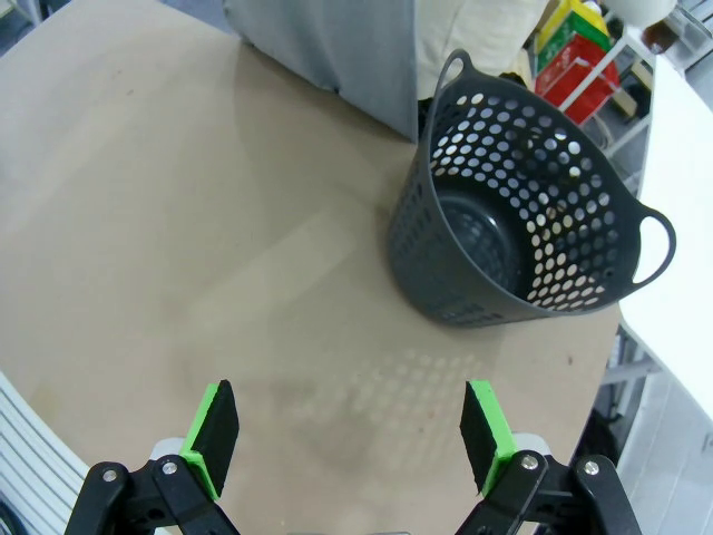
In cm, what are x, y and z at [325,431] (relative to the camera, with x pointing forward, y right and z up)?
(42.1, -3.4, -16.6)

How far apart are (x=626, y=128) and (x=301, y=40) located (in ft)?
8.381

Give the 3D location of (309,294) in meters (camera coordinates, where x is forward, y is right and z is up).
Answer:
(0.461, -0.054, -0.018)

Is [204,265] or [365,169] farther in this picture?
[365,169]

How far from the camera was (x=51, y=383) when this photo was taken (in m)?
0.361

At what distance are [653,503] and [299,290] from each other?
5.077ft

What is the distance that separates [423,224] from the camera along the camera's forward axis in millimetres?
335

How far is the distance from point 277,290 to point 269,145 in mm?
198

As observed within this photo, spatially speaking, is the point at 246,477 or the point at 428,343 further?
the point at 428,343

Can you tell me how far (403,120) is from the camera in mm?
508

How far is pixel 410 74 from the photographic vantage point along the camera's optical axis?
16.43 inches

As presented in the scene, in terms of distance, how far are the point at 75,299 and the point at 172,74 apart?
1.166ft

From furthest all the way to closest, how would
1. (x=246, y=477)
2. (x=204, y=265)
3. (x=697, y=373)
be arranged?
(x=697, y=373), (x=204, y=265), (x=246, y=477)

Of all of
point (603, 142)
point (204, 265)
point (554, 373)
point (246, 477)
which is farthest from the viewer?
point (603, 142)

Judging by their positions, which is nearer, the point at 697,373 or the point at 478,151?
the point at 478,151

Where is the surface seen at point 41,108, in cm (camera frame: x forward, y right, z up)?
(45.0, -48.9, 26.5)

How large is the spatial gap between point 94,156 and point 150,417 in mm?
348

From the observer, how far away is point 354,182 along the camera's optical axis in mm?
518

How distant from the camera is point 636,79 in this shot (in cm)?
197.1

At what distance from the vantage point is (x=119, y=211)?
17.24 inches

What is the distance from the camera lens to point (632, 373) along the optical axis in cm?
78.7

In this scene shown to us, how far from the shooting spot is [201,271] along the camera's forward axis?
0.441 m

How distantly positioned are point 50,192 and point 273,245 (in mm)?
323
